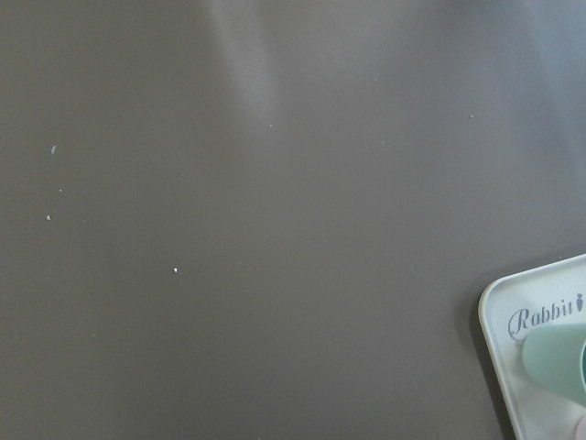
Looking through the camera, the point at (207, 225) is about 37.6 cm away.
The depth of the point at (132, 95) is 38.4 cm.
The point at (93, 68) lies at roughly 38.2 cm from the camera.
